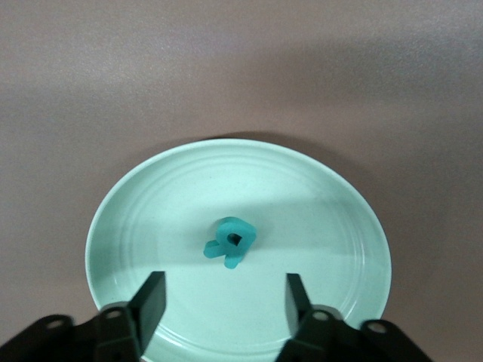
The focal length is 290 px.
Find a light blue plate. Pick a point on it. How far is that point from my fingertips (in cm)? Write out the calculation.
Where the fingertips would meet: pixel (225, 294), depth ≈ 16.4 cm
Light blue plate: pixel (319, 231), depth ≈ 19.8 cm
Ahead = object depth - fingertip depth = 19.8 - 16.4 = 3.4 cm
Right of the fingertips ≈ 6.2 cm
Down from the fingertips ≈ -3.0 cm
Straight-line distance = sqrt(ahead^2 + right^2 + down^2) = sqrt(3.4^2 + 6.2^2 + (-3.0)^2) = 7.7 cm
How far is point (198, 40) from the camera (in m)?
0.165
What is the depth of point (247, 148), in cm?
16.9
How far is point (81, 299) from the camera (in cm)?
24.1
